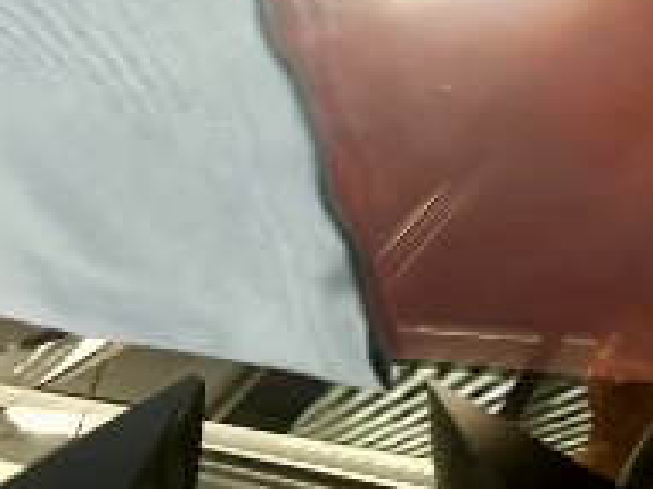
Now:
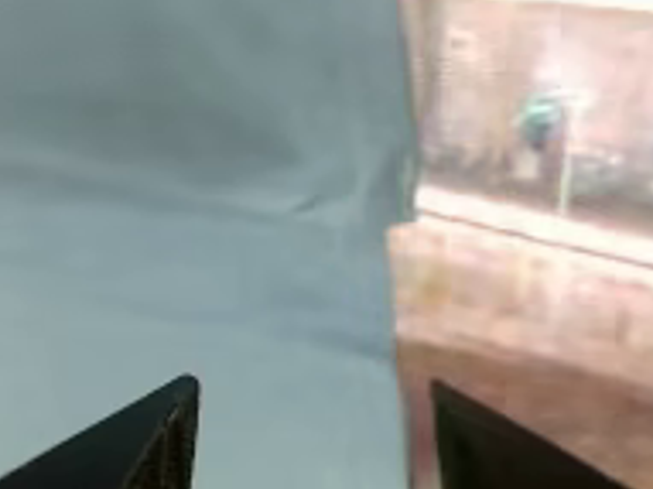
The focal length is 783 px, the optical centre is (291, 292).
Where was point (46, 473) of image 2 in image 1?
on the gripper
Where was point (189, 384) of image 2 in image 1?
on the gripper
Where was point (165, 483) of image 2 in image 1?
on the gripper
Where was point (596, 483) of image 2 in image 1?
on the gripper
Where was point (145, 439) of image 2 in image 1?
on the gripper
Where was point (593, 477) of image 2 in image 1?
on the gripper
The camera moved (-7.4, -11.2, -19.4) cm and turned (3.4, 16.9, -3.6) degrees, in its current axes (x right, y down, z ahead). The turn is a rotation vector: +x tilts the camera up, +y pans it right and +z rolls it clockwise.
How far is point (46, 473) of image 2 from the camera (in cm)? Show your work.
Same point in image 1: it moves with the camera, so can't triangulate
Depth ~ 11.7 cm
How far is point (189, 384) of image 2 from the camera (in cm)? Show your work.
Same point in image 1: it moves with the camera, so can't triangulate
Depth ~ 16.0 cm
